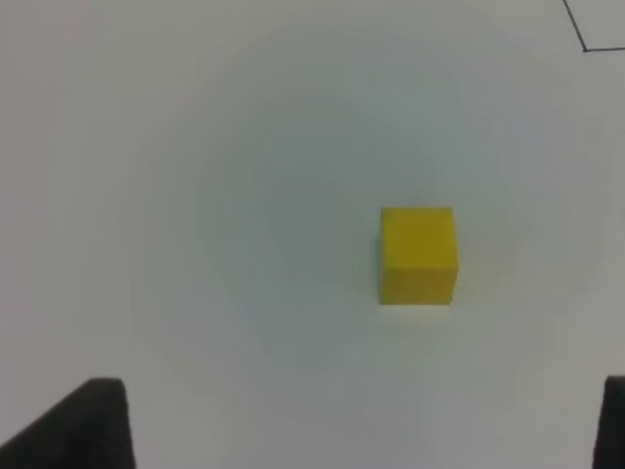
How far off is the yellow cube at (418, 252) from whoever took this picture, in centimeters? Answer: The yellow cube at (418, 252) sits about 36.3 cm away.
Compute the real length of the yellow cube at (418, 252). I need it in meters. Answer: Approximately 0.059 m.
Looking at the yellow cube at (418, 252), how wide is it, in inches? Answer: I'd say 1.6 in.
